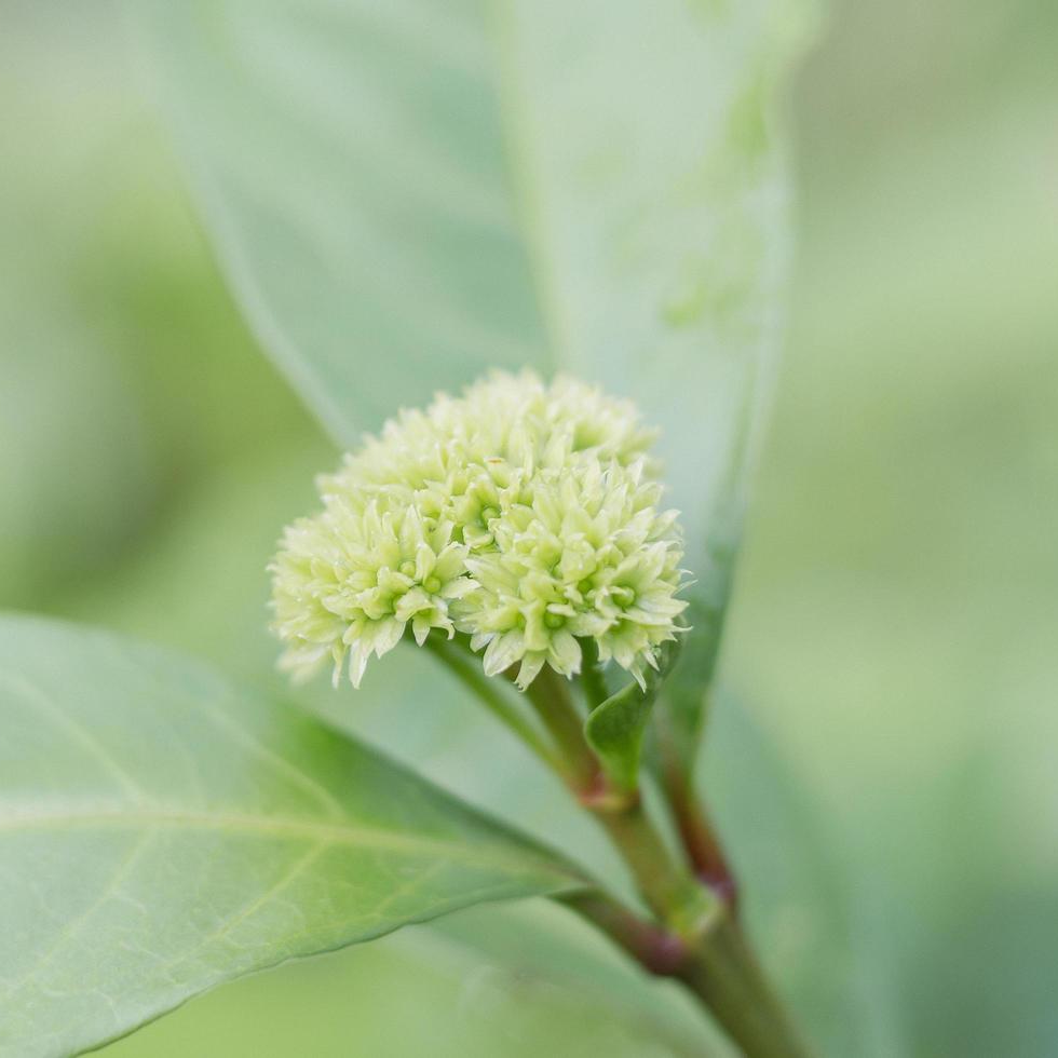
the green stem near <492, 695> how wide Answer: 2 mm
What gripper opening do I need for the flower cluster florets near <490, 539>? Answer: 29 mm
